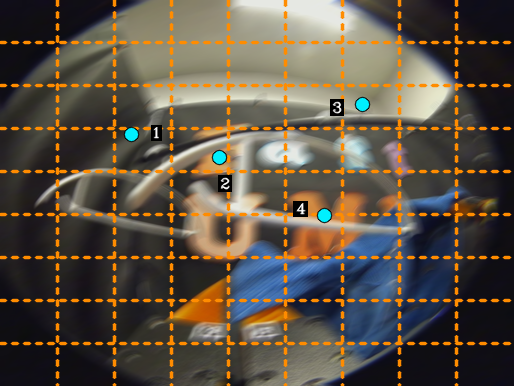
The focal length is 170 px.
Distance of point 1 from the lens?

64.0 centimeters

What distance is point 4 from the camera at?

69.6 centimeters

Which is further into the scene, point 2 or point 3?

point 3

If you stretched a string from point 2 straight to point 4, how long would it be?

55.4 centimeters

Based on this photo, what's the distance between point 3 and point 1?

243.3 centimeters

